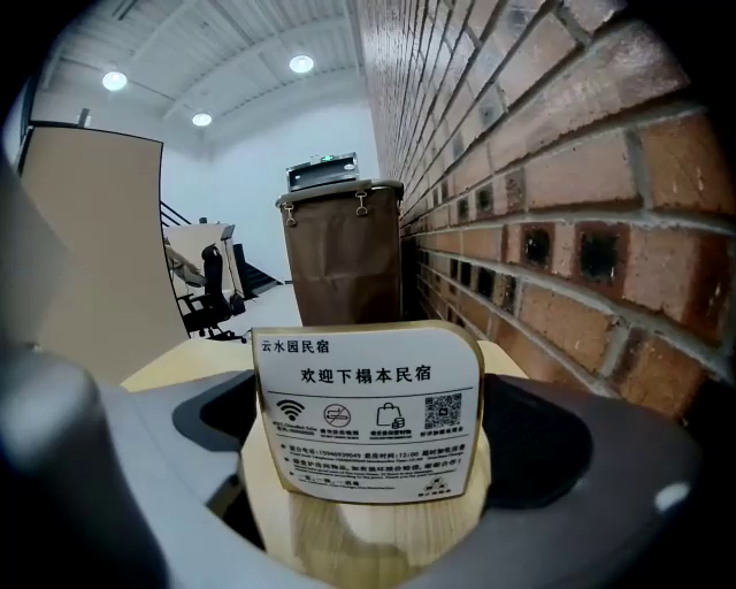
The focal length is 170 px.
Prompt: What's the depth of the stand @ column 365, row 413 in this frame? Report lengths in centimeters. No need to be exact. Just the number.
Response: 7

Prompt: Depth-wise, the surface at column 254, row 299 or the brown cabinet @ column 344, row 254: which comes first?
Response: brown cabinet @ column 344, row 254

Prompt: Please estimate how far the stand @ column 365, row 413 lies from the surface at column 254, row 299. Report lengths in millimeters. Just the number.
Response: 4159

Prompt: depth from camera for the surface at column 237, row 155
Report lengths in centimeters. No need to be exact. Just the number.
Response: 362

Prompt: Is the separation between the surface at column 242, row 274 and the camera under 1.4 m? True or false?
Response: False.

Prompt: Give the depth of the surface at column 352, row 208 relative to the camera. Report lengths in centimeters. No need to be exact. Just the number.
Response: 46

